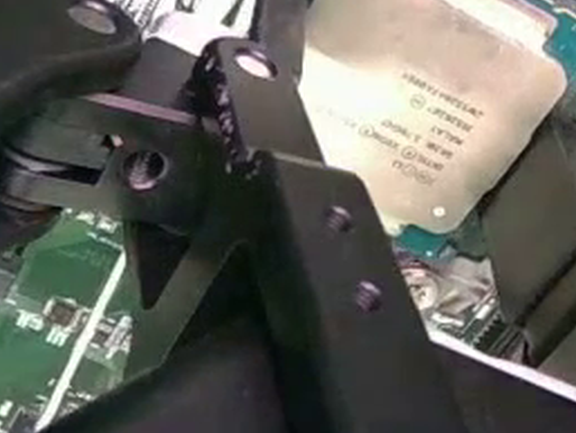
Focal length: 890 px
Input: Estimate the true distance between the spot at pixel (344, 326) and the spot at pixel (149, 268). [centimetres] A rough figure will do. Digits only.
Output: 4
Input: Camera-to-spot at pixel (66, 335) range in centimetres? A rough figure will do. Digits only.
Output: 19
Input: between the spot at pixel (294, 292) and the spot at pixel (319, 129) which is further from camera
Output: spot at pixel (319, 129)
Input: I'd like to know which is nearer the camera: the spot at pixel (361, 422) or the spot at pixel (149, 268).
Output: spot at pixel (361, 422)
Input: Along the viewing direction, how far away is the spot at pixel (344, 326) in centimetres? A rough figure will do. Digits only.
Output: 7
